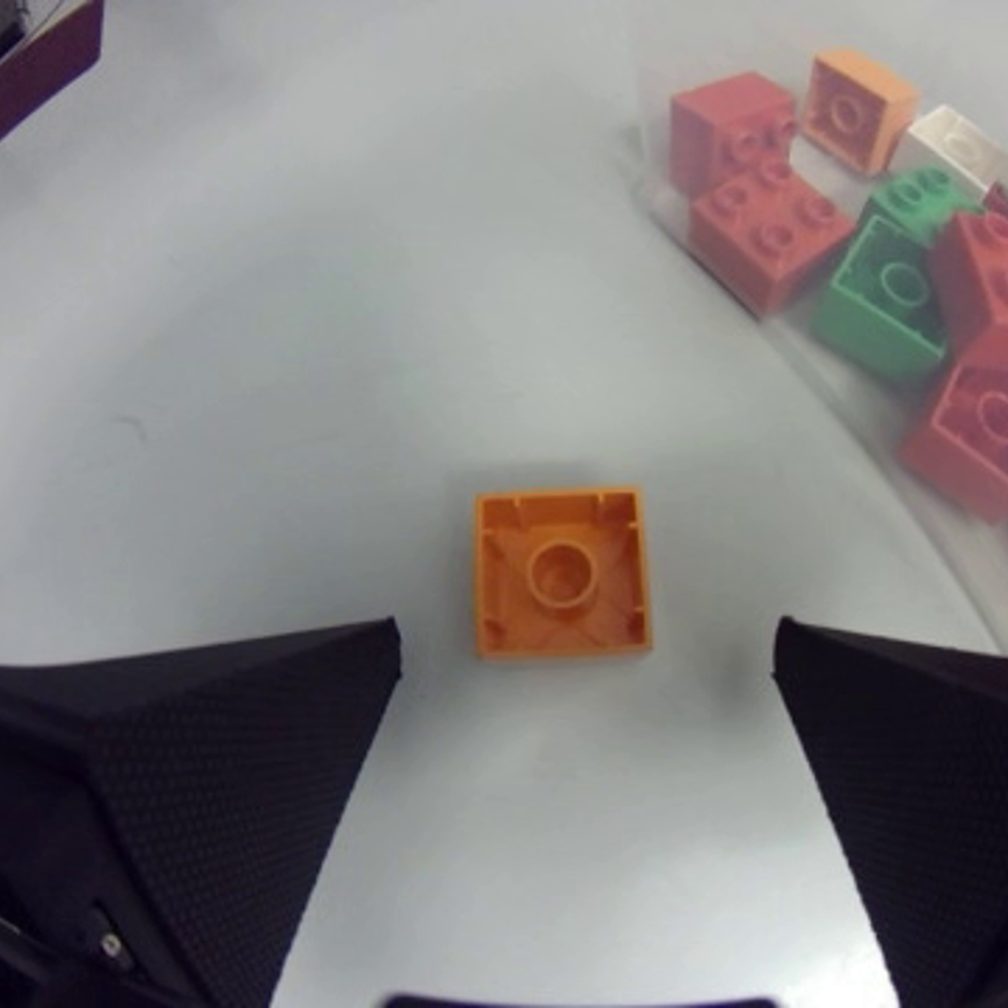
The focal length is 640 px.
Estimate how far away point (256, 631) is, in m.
0.132
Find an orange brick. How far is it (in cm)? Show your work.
Location: (555, 536)
Edges: (476, 577), (644, 569)
Size in the image = √((644 - 476)² + (577 - 569)²) = 168 px
Real size ≈ 3.2 cm
Depth = focal length × real size / size in the image = 640 × 3.2 / 168 = 12.2 cm
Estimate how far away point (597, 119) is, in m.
0.195
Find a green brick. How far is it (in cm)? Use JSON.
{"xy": [880, 323], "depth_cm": 11.5}
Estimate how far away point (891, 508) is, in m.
0.143
